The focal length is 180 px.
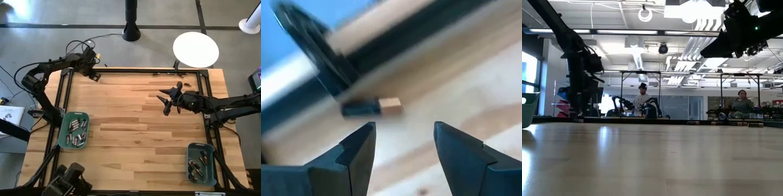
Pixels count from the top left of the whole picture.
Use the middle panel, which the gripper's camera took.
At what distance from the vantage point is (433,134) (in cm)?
14.2

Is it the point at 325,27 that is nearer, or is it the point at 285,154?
the point at 325,27

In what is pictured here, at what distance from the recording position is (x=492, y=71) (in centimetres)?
13.4

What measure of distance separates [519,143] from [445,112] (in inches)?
2.50

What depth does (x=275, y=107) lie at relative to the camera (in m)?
0.141

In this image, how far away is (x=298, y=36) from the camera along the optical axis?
4.04 inches

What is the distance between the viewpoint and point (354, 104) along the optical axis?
0.470 feet

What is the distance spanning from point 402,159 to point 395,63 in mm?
80

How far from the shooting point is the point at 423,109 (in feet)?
0.463

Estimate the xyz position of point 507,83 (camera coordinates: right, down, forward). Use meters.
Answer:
(0.089, -0.011, 0.134)

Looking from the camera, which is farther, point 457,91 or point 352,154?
point 457,91

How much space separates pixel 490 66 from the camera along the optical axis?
13.3 centimetres

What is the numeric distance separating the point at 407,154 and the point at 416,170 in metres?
0.016

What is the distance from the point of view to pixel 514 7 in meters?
0.128

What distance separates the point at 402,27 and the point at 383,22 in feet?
0.047

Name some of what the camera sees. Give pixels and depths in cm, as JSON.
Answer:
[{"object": "single battery", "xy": [372, 107], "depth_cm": 13.7}]

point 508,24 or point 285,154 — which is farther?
point 285,154

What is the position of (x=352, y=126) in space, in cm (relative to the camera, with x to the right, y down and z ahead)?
(-3.3, 2.4, 14.8)
